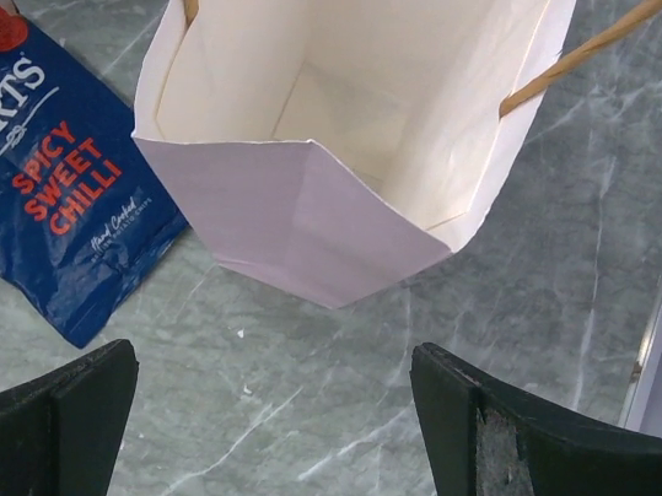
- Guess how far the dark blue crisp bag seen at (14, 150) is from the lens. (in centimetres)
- 29.0 cm
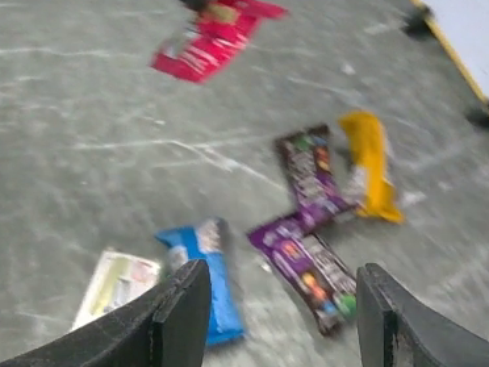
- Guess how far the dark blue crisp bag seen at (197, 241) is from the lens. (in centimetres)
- 46.4 cm
